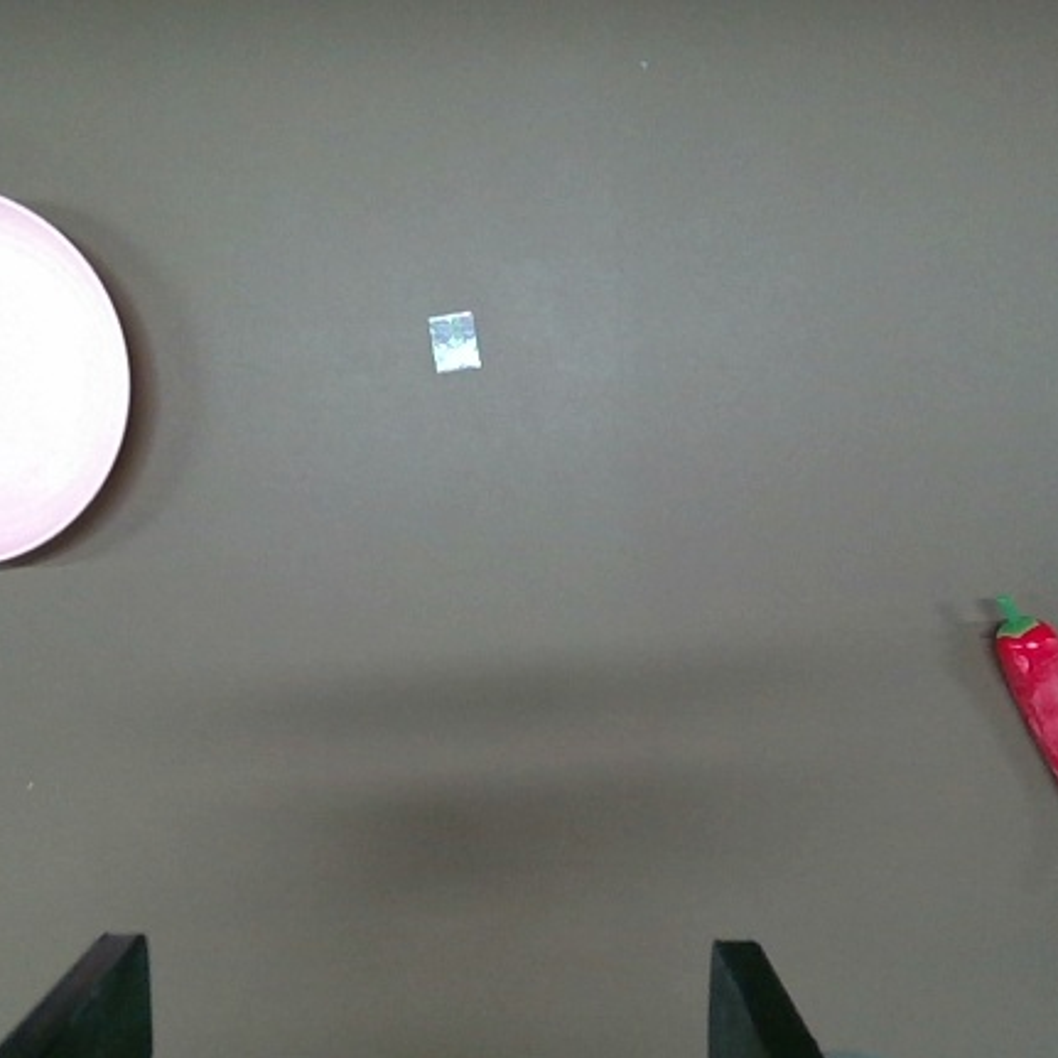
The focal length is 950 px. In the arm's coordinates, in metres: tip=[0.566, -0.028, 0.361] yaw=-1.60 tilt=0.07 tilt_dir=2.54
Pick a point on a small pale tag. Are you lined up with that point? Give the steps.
Small pale tag: at (455, 342)
Spot straight below the gripper: (499, 615)
Error right in the image ≈ -0.020 m
Error up in the image ≈ 0.150 m
Image right, in the arm's axes = (cos(yaw), sin(yaw)) = (cos(-1.60), sin(-1.60)) = (-0.029, -1.000)
Image up, in the arm's axes = (-sin(yaw), cos(yaw)) = (1.000, -0.029)
Move = error right × image right + error up × image up = -0.020 × (-0.029, -1.000) + 0.150 × (1.000, -0.029) = (0.151, 0.016) m
New position = tip + move = (0.566, -0.028) + (0.151, 0.016) = (0.717, -0.012) m
Distance to move = √(0.151² + 0.016²) = 0.152 m
Lined up (within 0.02 m)? 0.152 ≥ 0.02, so no
